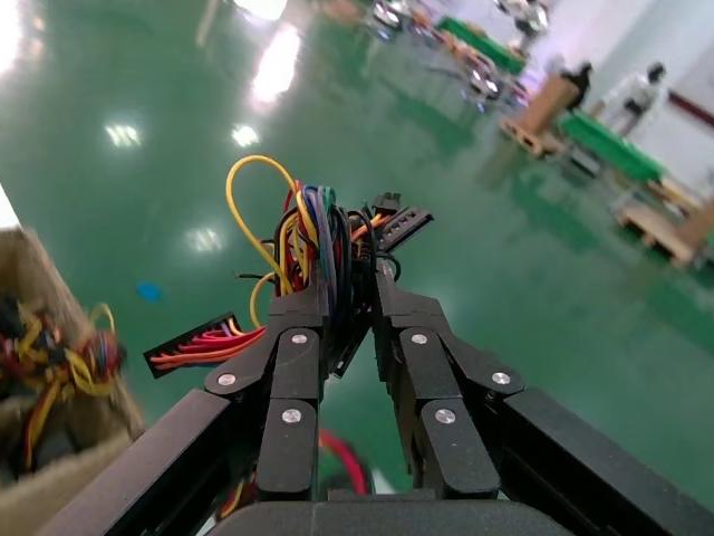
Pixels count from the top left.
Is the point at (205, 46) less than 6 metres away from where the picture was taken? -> yep
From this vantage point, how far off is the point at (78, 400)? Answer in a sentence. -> That's 0.40 metres.
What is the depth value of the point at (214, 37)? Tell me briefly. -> Roughly 3.95 metres from the viewpoint.
